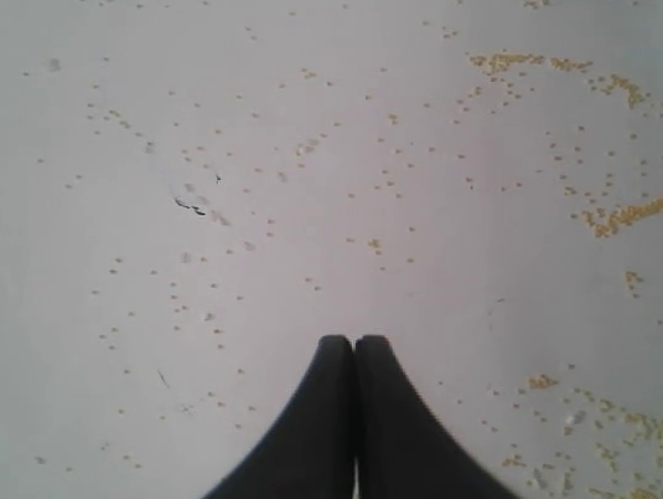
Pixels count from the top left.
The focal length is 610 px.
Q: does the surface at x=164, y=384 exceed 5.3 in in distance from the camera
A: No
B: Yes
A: B: Yes
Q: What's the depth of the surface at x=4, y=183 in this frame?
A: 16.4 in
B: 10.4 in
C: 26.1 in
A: B: 10.4 in
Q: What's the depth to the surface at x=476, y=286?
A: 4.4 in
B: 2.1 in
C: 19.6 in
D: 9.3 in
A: D: 9.3 in
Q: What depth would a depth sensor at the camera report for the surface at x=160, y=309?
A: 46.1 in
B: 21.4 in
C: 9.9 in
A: C: 9.9 in
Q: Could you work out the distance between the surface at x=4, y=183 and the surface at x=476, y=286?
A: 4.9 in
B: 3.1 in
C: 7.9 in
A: C: 7.9 in
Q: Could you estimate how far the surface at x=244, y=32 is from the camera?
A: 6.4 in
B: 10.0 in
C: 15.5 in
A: B: 10.0 in
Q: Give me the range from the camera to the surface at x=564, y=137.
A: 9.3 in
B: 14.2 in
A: A: 9.3 in
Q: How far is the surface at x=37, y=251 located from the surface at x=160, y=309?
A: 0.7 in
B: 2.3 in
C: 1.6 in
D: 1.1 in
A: B: 2.3 in
